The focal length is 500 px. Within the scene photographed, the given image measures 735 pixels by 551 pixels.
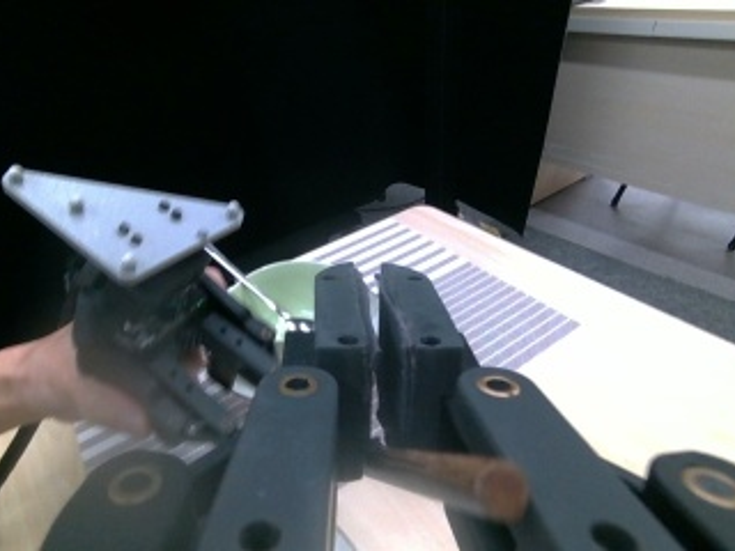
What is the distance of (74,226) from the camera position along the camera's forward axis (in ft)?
0.623

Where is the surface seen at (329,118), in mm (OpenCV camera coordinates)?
(-122, -497, 1569)

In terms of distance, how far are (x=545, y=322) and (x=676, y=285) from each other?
133.2cm

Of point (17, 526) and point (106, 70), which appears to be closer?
point (17, 526)

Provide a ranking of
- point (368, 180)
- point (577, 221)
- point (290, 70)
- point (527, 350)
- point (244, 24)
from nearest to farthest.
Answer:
point (527, 350)
point (244, 24)
point (290, 70)
point (368, 180)
point (577, 221)

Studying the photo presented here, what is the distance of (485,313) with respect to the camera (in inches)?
20.86

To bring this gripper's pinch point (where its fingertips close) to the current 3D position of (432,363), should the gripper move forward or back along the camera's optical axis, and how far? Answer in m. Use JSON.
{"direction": "back", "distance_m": 0.035}

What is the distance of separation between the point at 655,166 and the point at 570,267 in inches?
15.21

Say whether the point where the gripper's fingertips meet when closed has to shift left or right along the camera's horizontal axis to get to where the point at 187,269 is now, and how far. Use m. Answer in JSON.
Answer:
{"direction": "left", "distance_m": 0.083}

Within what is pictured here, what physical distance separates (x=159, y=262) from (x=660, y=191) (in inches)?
67.09

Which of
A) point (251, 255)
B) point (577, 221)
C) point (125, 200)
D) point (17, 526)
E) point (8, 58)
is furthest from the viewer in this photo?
point (577, 221)

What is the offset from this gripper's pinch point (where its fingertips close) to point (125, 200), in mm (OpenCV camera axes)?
(-102, -38, 91)

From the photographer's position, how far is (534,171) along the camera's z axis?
148.5 cm

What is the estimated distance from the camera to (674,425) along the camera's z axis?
40.4 cm

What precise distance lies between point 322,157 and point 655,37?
0.980 metres

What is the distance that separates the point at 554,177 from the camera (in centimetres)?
210.4

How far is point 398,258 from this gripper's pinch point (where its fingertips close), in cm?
51.6

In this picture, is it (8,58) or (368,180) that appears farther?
(368,180)

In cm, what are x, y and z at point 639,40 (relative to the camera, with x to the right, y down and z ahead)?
(75.0, -65.3, 144.3)

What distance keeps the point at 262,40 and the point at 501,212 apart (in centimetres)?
89.9

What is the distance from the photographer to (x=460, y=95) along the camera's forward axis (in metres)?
1.584

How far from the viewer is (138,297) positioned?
0.689 feet

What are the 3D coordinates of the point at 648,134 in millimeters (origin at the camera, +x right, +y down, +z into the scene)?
(821, -415, 1533)

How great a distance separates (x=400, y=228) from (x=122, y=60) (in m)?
0.881

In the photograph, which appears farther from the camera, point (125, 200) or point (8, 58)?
point (8, 58)

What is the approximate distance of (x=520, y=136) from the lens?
1472 millimetres

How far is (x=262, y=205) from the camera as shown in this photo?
155.6 cm
